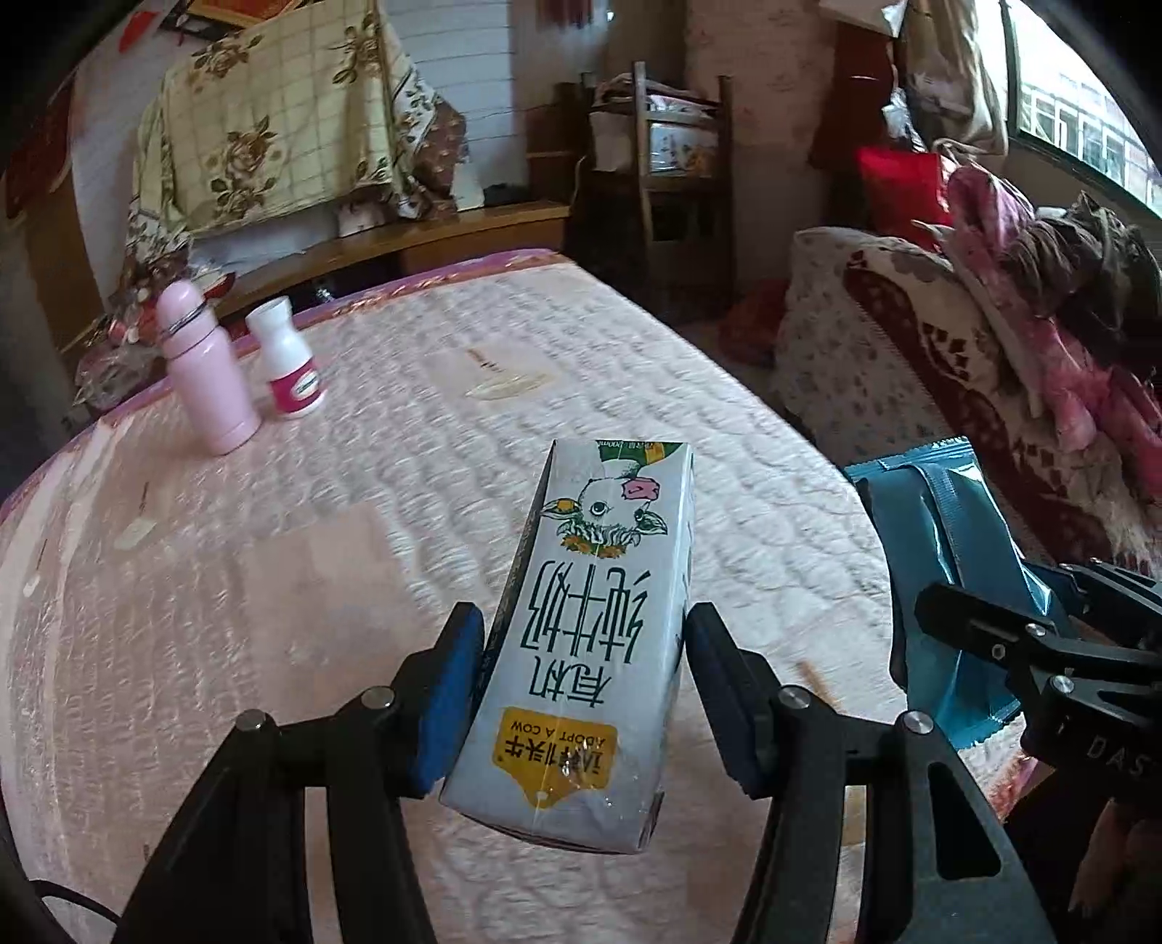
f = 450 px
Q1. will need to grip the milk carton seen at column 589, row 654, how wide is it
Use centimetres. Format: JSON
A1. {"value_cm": 4.6}

